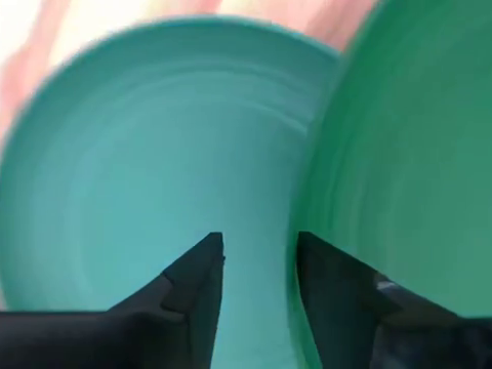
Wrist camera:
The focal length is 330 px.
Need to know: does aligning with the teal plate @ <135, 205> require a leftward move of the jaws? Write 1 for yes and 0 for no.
1
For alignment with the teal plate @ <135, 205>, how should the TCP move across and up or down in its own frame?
2.6 inches to the left and 1.0 inches down
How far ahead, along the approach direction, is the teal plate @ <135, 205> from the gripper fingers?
roughly 3.4 inches
